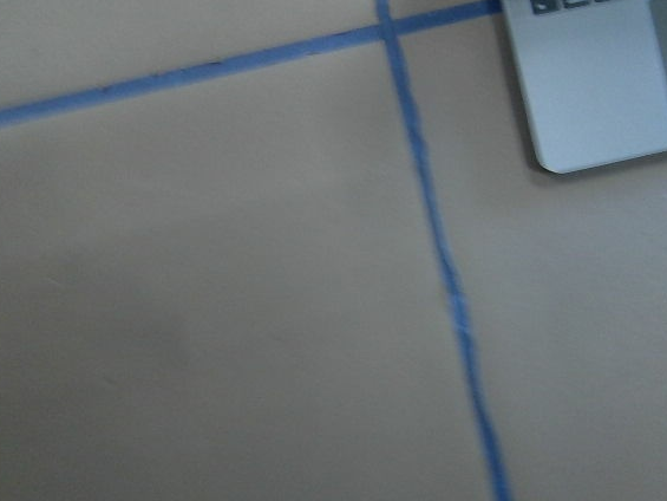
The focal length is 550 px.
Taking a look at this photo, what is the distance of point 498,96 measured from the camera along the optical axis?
1.052 ft

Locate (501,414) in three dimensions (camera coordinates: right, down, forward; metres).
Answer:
(0.095, 0.093, 0.309)

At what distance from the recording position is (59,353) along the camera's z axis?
301 mm

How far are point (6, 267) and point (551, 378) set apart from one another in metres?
0.31

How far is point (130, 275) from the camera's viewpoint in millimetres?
305

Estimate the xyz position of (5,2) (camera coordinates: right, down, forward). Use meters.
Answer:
(-0.185, -0.139, 0.312)

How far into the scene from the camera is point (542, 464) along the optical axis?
30.7 cm

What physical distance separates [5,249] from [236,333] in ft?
0.44

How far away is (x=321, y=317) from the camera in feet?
1.01

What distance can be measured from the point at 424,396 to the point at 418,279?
0.216 ft

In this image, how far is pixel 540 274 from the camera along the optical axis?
315 mm

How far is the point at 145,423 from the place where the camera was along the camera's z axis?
0.986ft

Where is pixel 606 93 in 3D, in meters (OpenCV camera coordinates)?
(0.158, -0.091, 0.317)

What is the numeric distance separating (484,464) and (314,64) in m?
0.25

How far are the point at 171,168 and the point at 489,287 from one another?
19.2 cm

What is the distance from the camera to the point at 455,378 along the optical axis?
12.16 inches

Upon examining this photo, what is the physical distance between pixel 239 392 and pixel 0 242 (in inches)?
6.09

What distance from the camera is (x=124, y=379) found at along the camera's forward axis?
0.989 ft
